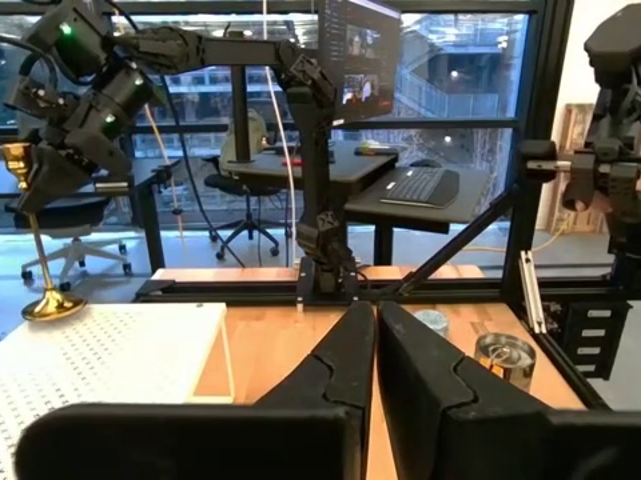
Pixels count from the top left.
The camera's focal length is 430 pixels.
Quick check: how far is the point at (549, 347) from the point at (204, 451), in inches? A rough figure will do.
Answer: Approx. 31 inches
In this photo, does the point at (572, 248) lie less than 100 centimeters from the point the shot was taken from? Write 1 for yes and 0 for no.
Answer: 0
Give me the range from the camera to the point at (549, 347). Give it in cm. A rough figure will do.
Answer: Approx. 70 centimeters
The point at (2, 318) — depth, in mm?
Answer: Approx. 2378 millimeters
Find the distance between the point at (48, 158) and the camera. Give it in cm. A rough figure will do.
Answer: Approx. 46 centimeters
